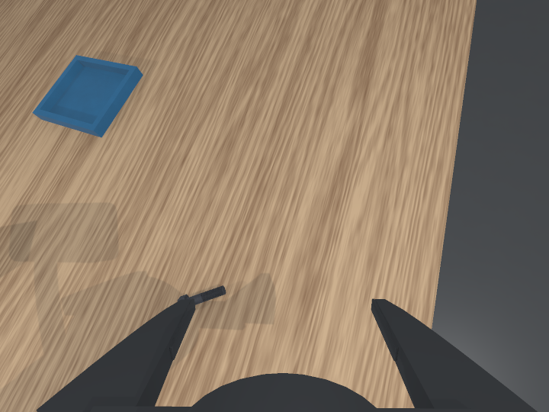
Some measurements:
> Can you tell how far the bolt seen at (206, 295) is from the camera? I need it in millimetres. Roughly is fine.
255
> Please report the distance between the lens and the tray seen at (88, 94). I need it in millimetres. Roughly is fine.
390
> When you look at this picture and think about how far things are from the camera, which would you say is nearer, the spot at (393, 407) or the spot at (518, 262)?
spot at (393, 407)
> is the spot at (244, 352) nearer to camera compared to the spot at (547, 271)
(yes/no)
Yes
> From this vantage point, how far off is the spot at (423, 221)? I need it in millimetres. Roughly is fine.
252
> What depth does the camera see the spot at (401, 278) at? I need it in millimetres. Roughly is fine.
239
